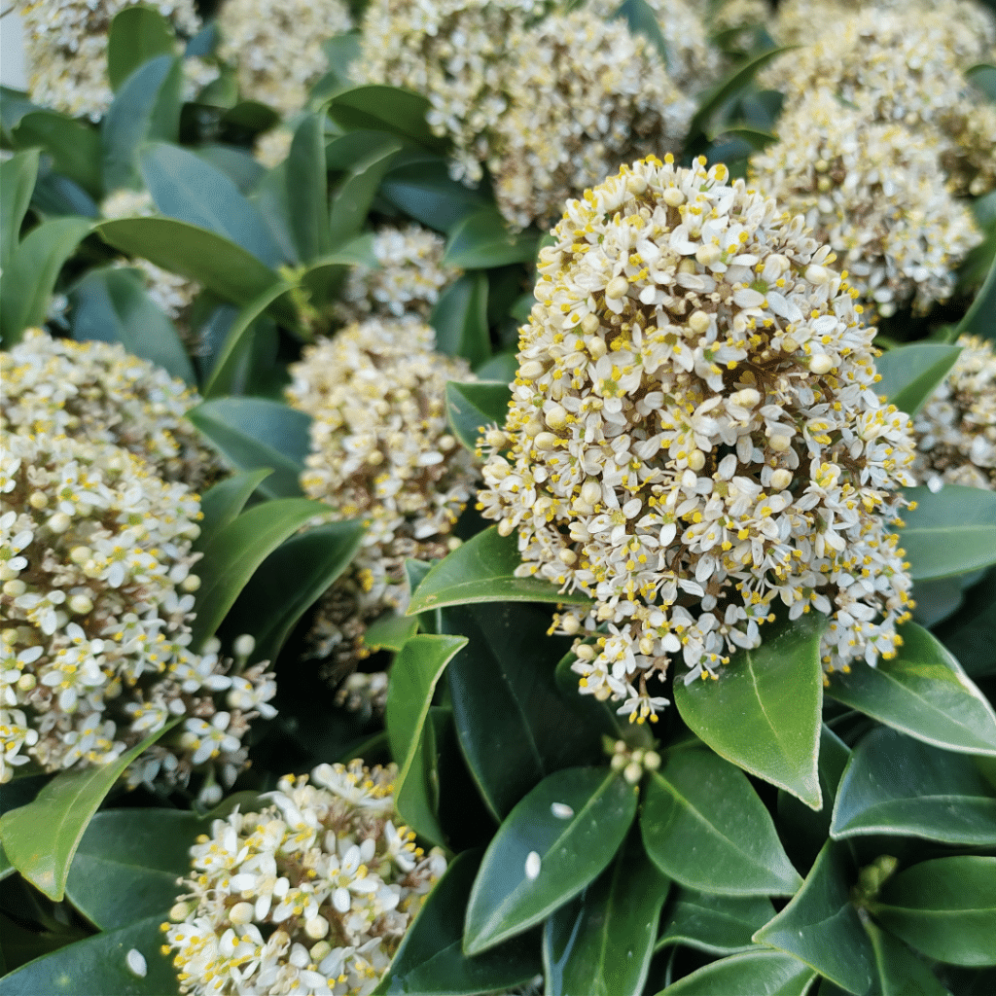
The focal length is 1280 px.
Between the flower head cone shape at 698,437 and the spot at pixel 149,723, which is nearer the lens?
[A] the spot at pixel 149,723
[B] the flower head cone shape at 698,437
B
The green leaf at 766,708 to the flower head cone shape at 698,437, how far?
[A] 10.1 centimetres
[B] 5.3 centimetres
B
Is the spot at pixel 383,583 at a shallower depth than the spot at pixel 854,619?
[A] No
[B] Yes
A
What is the true 3D distance from the spot at pixel 383,583 to the spot at pixel 854,619?
[A] 22.6 centimetres
[B] 11.1 centimetres
B
What's the camera's distance to the green leaf at 766,708?
[A] 13.3 centimetres
[B] 7.3 centimetres
[C] 24.2 centimetres
C
